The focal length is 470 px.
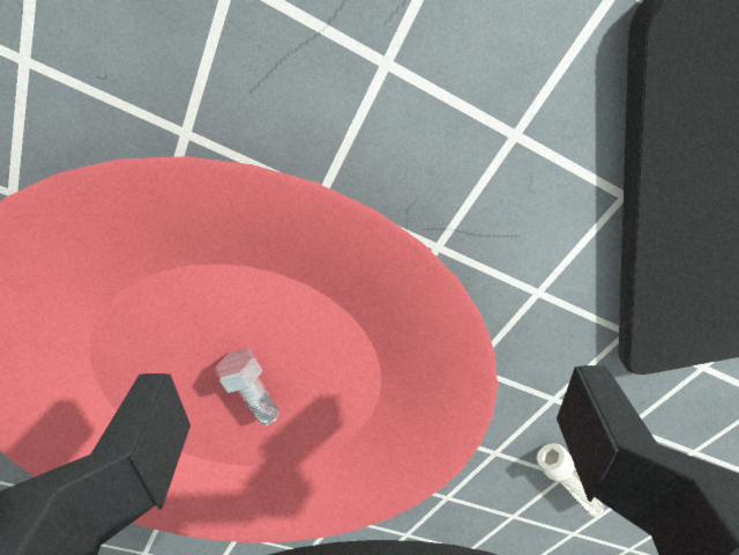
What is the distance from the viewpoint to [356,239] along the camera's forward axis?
0.499ft

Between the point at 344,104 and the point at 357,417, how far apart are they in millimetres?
141

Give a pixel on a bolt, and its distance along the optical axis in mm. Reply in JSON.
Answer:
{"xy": [246, 380], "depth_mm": 184}

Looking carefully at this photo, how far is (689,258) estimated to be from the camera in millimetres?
167

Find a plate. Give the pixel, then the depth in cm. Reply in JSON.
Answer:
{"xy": [213, 289], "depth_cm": 17.7}

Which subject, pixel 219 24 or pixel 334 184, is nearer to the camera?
pixel 219 24

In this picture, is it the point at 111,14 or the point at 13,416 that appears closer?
the point at 111,14

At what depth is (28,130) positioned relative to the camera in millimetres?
146

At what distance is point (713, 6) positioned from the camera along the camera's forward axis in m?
0.122

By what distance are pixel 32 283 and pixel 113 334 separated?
0.036m

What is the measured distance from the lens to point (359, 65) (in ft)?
0.449

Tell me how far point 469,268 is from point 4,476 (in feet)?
0.872

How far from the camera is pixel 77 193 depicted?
139 millimetres

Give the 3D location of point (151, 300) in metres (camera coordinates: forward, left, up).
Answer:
(0.180, 0.083, -0.009)

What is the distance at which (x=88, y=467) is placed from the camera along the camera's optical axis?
95 millimetres

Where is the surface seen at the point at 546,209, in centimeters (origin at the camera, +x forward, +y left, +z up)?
(16.4, -6.2, 2.3)

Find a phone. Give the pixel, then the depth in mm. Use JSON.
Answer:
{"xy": [680, 187], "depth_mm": 151}

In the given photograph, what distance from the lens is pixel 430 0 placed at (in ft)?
0.420

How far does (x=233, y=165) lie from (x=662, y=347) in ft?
0.582
